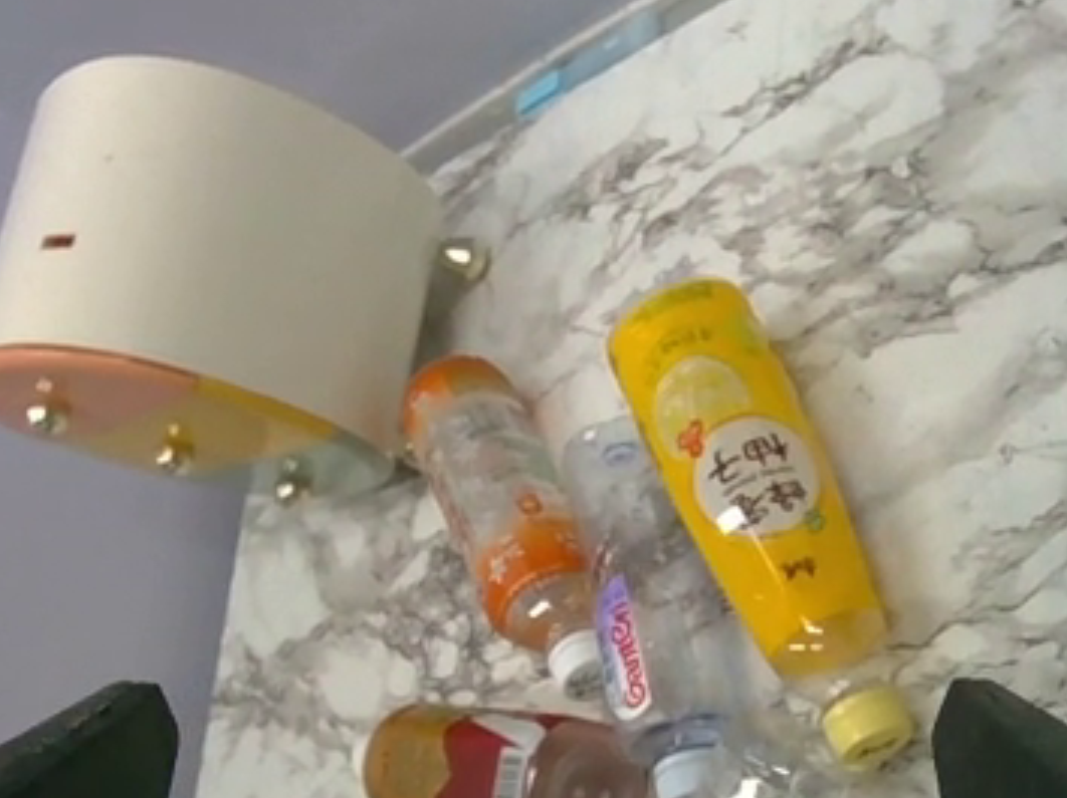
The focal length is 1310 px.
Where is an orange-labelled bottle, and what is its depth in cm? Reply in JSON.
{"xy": [468, 423], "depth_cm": 67.3}
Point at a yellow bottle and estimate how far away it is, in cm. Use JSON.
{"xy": [697, 371], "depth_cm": 53.7}
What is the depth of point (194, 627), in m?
0.985
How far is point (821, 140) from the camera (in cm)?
61.0
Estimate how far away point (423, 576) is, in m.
0.776
